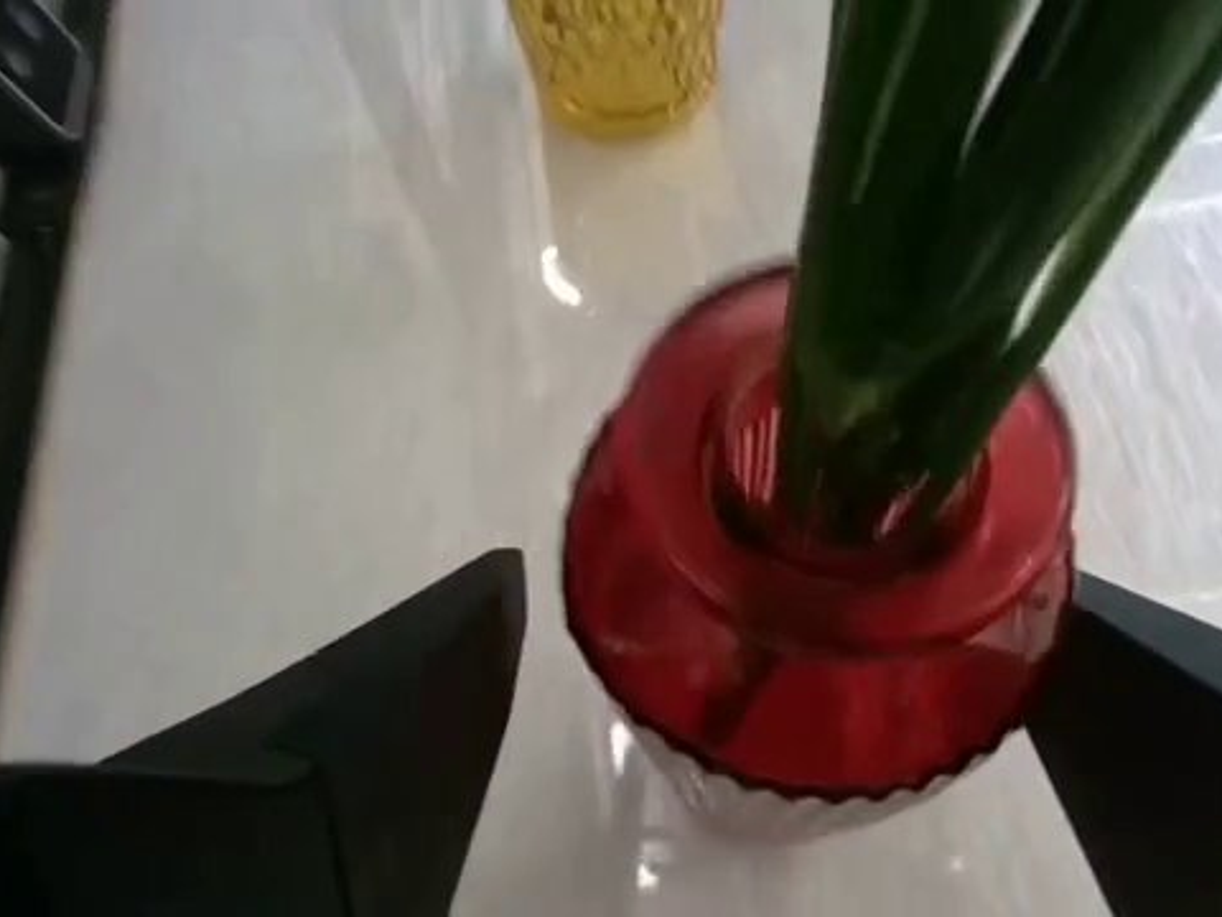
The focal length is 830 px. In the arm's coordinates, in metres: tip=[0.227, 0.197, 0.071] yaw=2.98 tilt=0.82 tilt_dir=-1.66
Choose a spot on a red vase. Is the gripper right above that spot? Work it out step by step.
Red vase: at (821, 599)
Spot straight below the gripper: (784, 594)
Gap right in the picture ≈ 0.003 m
Gap up in the picture ≈ -0.011 m
Picture right, in the arm's axes = (cos(yaw), sin(yaw)) = (cos(2.98), sin(2.98)) = (-0.987, 0.161)
Picture up, in the arm's axes = (-sin(yaw), cos(yaw)) = (-0.161, -0.987)
Move = gap right × picture right + gap up × picture up = 0.003 × (-0.987, 0.161) + (-0.011) × (-0.161, -0.987) = (-0.001, 0.011) m
Target = tip + move = (0.227, 0.197) + (-0.001, 0.011) = (0.226, 0.208) m
Distance to move = √((-0.001)² + 0.011²) = 0.011 m
Lined up (within 0.02 m)? 0.011 < 0.02, so yes
